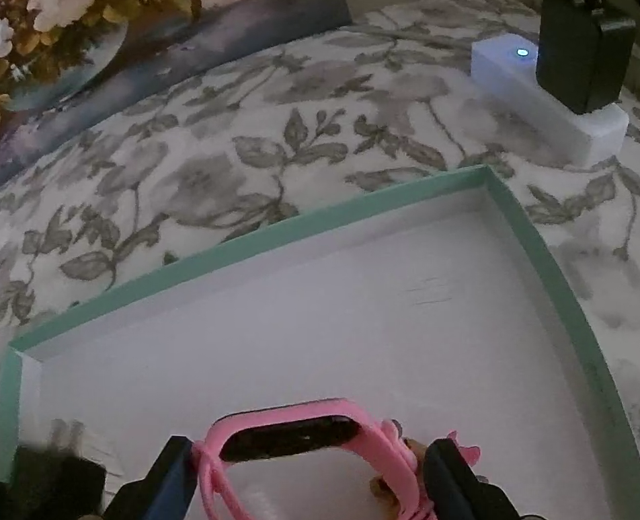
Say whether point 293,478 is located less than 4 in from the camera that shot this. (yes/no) No
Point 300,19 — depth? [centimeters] About 35.1 cm from the camera.
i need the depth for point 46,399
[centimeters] 20.3 cm from the camera.
